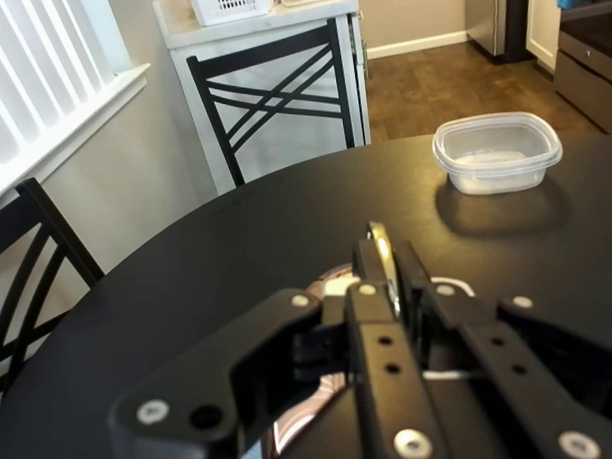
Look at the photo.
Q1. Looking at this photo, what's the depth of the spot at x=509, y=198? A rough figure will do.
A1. About 69 cm

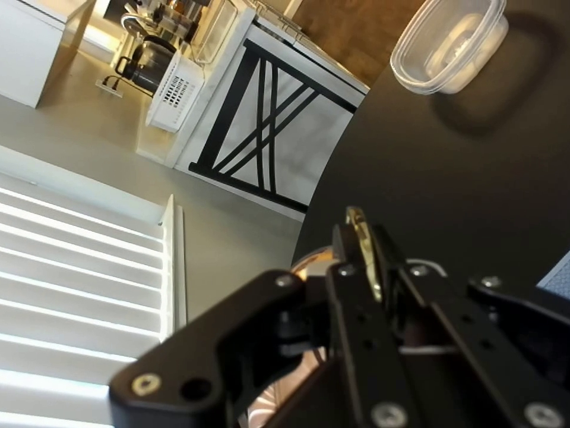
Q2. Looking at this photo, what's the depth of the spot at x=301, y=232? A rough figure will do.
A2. About 92 cm

